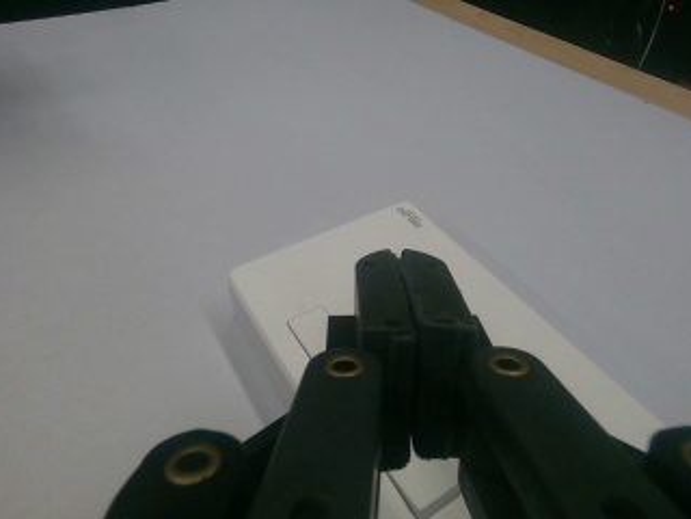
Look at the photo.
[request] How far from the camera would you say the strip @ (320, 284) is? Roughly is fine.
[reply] Approx. 17 cm
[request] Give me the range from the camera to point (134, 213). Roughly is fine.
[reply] Approx. 24 cm
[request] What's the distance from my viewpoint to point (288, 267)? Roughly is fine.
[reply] Approx. 18 cm
